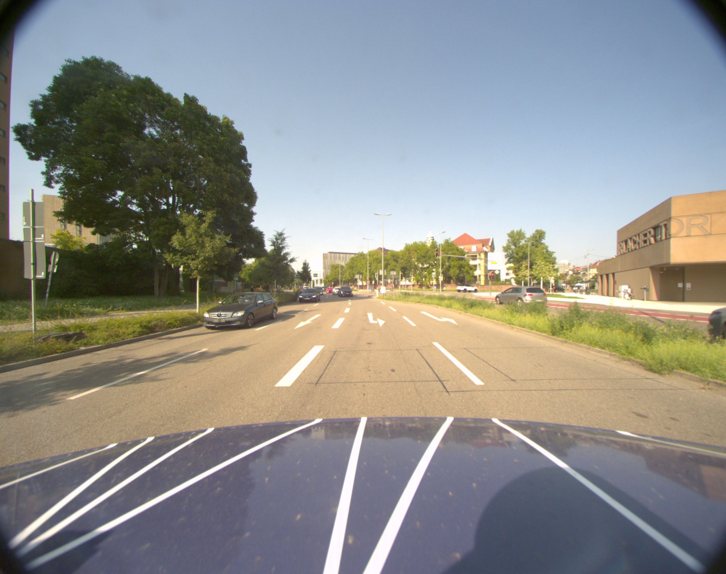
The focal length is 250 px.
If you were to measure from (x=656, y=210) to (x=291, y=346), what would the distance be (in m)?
29.0

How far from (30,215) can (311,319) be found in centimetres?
981

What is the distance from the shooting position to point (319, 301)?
2746 cm

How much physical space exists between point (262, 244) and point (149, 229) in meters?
9.75

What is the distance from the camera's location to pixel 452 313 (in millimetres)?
14287

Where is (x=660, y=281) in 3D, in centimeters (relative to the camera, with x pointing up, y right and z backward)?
(70, 2409, -2076)

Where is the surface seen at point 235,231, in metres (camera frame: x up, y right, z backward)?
(5.66, -12.38, -24.59)

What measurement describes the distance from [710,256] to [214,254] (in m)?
30.6

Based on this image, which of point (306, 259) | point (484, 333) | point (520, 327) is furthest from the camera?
point (306, 259)

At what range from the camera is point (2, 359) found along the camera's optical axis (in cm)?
536

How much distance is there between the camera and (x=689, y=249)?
17490mm

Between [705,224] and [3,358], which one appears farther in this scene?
[705,224]

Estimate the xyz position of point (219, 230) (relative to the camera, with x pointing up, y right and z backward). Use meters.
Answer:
(5.88, -14.32, -25.18)

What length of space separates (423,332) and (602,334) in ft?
15.4

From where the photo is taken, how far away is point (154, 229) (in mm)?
17517

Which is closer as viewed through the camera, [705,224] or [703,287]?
[705,224]

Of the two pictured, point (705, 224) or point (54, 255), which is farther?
point (54, 255)

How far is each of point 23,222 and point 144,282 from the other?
27.7 meters

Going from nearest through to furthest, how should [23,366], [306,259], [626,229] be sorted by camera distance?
[23,366] → [626,229] → [306,259]

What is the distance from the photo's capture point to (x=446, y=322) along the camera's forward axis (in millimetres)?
11148

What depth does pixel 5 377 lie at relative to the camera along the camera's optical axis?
5175mm

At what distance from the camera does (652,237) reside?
20.9 meters

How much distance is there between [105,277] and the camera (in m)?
26.4
